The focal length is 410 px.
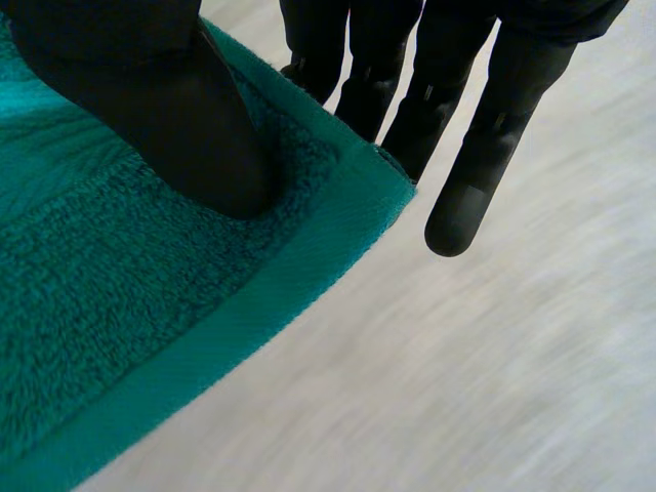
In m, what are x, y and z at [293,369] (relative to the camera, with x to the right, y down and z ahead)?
(-0.034, 0.141, 0.449)

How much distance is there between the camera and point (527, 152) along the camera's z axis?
48.3 cm

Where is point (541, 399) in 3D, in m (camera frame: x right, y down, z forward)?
(0.238, 0.172, 0.439)

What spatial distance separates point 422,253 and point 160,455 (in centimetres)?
37.2

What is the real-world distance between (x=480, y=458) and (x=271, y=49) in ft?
1.80

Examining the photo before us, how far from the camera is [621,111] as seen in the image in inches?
19.23

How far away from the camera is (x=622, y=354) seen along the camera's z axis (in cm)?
44.3

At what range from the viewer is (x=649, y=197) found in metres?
0.47

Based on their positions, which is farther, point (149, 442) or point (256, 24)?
point (256, 24)

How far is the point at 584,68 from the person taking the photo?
497 millimetres

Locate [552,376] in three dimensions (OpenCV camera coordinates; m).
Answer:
(0.252, 0.148, 0.442)

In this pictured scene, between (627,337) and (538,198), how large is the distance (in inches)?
7.16

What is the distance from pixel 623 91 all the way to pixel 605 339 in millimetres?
303

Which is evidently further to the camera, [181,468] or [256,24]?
[256,24]

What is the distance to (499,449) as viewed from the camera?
17.05 inches

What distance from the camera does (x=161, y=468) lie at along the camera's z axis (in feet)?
1.46

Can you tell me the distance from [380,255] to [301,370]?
0.16 metres

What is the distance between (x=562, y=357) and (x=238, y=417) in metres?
0.37

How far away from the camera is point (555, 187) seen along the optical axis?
1.557 ft

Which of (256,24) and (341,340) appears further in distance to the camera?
(256,24)

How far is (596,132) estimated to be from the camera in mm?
485
